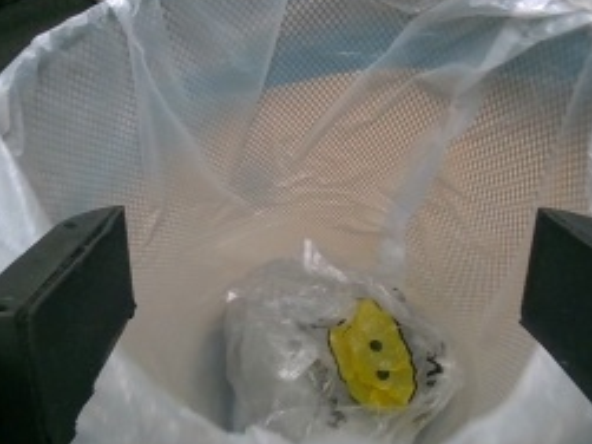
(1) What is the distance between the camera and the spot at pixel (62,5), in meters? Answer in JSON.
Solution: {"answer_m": 1.921}
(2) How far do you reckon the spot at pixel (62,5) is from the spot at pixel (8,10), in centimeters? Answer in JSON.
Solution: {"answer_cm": 20.7}
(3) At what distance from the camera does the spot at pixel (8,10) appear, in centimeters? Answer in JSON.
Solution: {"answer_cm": 190.2}
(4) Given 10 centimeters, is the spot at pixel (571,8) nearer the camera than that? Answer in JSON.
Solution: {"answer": false}
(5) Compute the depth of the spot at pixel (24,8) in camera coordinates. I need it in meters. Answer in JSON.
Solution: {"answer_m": 1.916}
